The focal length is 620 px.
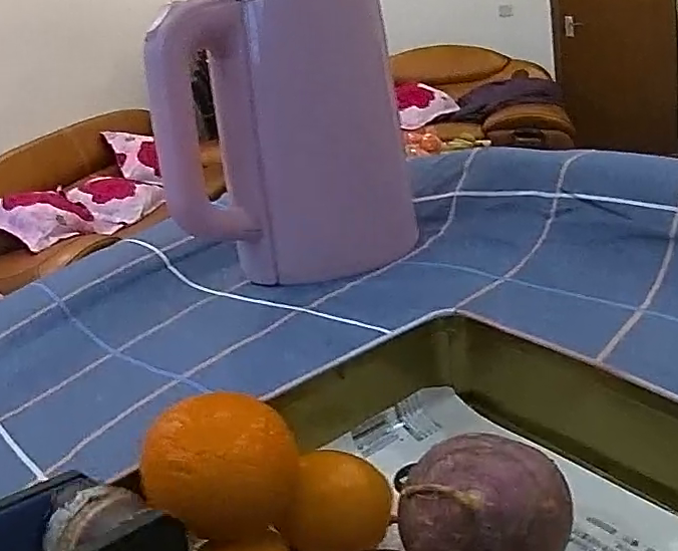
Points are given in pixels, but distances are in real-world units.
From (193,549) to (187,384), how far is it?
161 millimetres

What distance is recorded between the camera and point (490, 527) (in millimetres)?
139

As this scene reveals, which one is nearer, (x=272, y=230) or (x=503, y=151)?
(x=272, y=230)

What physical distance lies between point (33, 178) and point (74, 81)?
1012mm

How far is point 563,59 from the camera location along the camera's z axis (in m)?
3.869

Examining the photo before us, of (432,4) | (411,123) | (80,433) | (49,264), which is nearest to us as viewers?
(80,433)

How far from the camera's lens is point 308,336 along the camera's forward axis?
1.120ft

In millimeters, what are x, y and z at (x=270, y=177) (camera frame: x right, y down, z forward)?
(-46, -66, 408)

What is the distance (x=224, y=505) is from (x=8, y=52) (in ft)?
11.244

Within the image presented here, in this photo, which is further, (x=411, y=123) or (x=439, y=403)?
(x=411, y=123)

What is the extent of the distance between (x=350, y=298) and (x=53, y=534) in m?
0.265

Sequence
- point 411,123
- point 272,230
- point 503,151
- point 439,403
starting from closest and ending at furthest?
point 439,403, point 272,230, point 503,151, point 411,123

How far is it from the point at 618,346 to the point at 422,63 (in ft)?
12.438

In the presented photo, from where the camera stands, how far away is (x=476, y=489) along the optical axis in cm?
14.4

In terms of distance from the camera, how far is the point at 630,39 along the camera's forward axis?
3.691 meters

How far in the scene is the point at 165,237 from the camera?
51.3 centimetres

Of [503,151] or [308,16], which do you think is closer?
[308,16]

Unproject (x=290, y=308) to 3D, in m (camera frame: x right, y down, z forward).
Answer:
(-0.030, 0.020, 0.385)

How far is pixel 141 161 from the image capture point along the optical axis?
2.954 m

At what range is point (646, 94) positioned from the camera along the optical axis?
379.9 centimetres

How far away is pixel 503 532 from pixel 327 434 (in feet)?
0.326

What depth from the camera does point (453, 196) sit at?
1.566ft

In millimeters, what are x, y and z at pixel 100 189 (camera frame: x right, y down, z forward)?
(-1033, -417, 2545)
